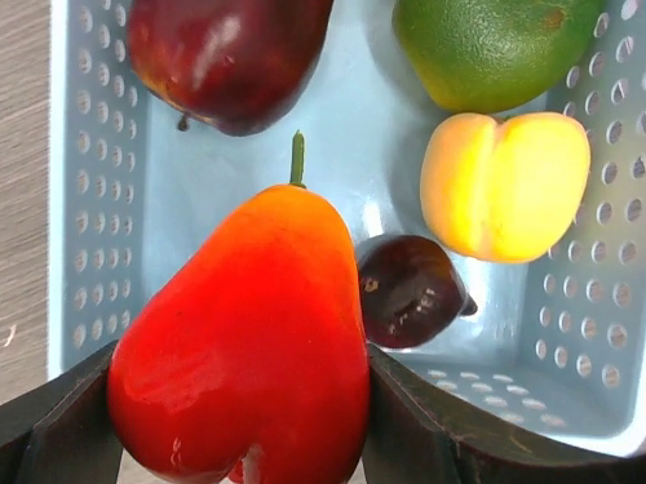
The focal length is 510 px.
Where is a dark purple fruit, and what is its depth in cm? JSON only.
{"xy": [412, 289], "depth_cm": 21.0}
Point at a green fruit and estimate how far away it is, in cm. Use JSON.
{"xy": [490, 41], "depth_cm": 18.8}
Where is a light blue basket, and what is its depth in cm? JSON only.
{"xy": [558, 351], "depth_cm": 21.4}
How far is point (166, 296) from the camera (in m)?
0.117
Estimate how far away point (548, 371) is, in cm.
21.8
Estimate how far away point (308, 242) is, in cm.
12.0
